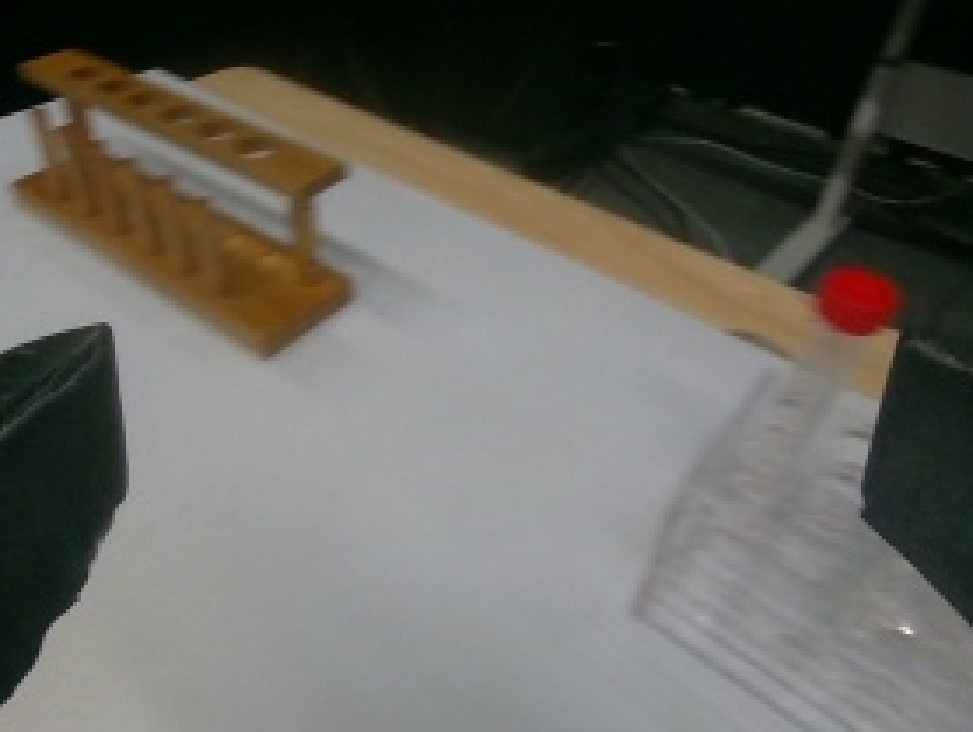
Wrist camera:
**Question:** how wide would u say the red cap @ (x=855, y=292) is
[centimetres]
**Answer:** 2.1

